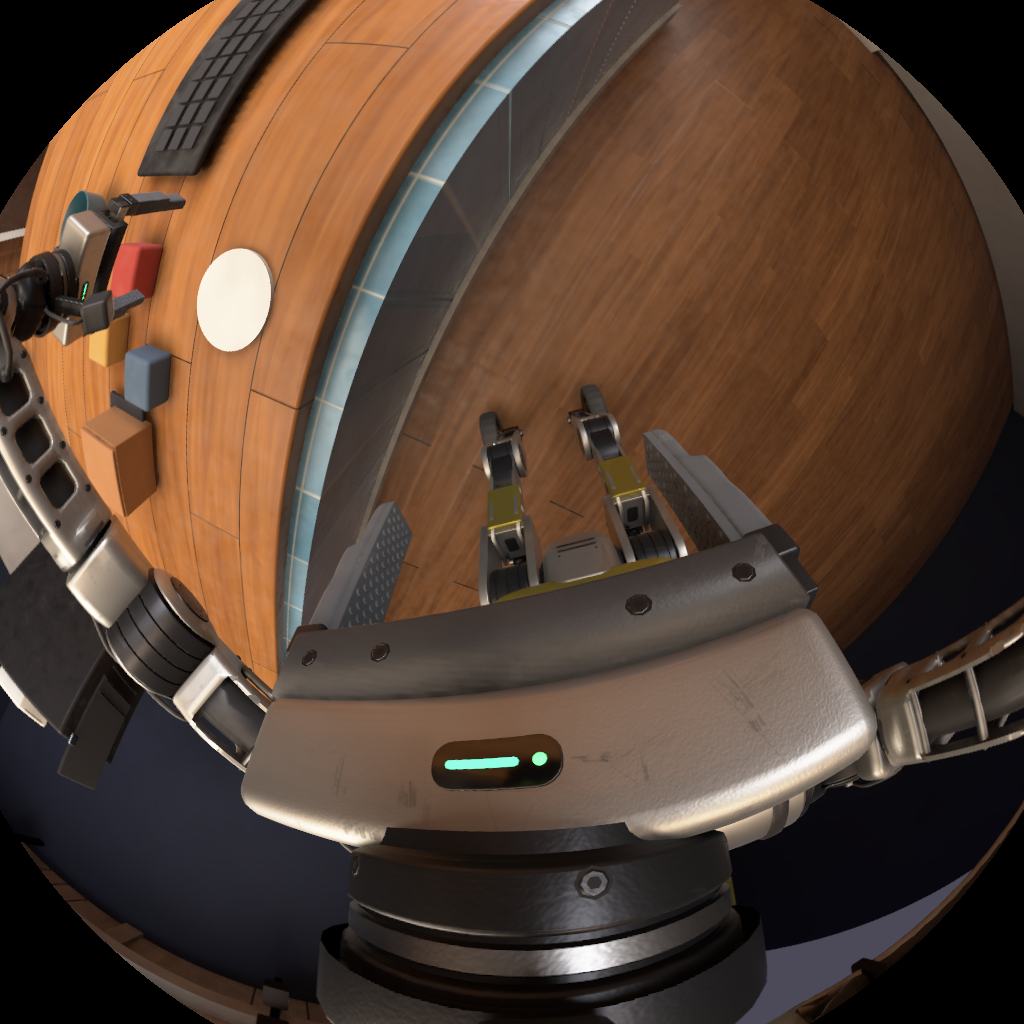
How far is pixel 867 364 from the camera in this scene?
1.055 meters

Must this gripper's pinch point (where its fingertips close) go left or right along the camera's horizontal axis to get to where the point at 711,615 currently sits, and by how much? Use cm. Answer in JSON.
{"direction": "right", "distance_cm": 2.9}

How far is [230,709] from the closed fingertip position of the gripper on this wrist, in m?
0.280

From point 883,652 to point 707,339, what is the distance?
13.297ft

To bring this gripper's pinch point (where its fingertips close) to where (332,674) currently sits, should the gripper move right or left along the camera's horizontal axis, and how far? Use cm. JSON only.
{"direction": "left", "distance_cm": 4.1}

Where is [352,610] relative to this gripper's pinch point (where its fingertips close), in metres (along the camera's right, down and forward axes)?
(-0.054, 0.043, -0.049)

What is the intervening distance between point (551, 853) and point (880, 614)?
483.2cm

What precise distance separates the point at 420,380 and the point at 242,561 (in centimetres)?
77.5

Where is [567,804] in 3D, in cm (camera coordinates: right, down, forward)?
(0.7, 3.6, 3.3)

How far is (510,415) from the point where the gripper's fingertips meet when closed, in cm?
119.3

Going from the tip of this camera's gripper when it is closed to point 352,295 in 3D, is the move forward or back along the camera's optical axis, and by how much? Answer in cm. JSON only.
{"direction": "forward", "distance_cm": 24.4}

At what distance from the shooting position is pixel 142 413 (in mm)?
375

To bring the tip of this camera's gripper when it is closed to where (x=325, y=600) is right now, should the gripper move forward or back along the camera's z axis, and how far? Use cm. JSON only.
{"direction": "back", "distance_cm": 4.6}

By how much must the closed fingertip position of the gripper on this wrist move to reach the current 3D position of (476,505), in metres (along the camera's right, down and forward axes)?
(-0.154, -0.016, 1.357)

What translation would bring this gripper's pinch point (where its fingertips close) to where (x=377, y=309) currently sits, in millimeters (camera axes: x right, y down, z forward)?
(-188, -266, 259)

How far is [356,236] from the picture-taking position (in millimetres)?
309

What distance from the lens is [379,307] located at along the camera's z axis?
0.410 m

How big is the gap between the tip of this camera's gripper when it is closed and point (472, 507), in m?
1.373

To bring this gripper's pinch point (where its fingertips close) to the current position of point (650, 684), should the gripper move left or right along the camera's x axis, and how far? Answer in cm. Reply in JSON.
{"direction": "right", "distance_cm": 1.6}

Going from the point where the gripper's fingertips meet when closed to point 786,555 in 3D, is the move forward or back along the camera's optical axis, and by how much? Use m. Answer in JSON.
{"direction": "back", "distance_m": 0.086}
